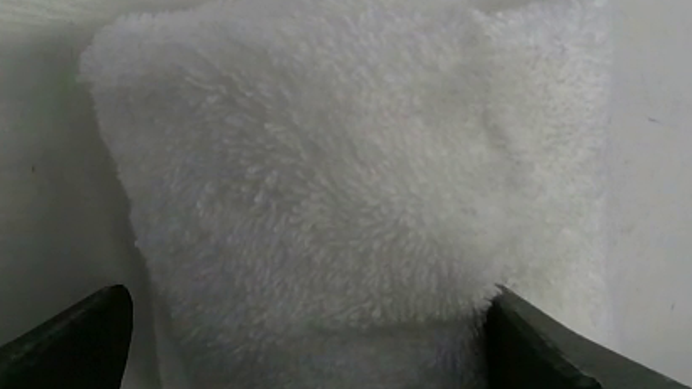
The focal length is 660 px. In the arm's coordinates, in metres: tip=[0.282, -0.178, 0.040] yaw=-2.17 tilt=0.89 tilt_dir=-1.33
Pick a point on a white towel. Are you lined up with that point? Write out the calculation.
White towel: pixel (357, 154)
Spot straight below the gripper: (301, 293)
Offset right in the image ≈ -0.003 m
Offset up in the image ≈ 0.037 m
Image right, in the arm's axes = (cos(yaw), sin(yaw)) = (cos(-2.17), sin(-2.17)) = (-0.564, -0.826)
Image up, in the arm's axes = (-sin(yaw), cos(yaw)) = (0.826, -0.564)
Move = offset right · image right + offset up · image up = -0.003 · (-0.564, -0.826) + 0.037 · (0.826, -0.564) = (0.032, -0.018) m
Goal = tip + move = (0.282, -0.178) + (0.032, -0.018) = (0.314, -0.196) m
Length of the move = √(0.032² + (-0.018)²) = 0.037 m
Lined up (within 0.02 m)? 0.037 ≥ 0.02, so no
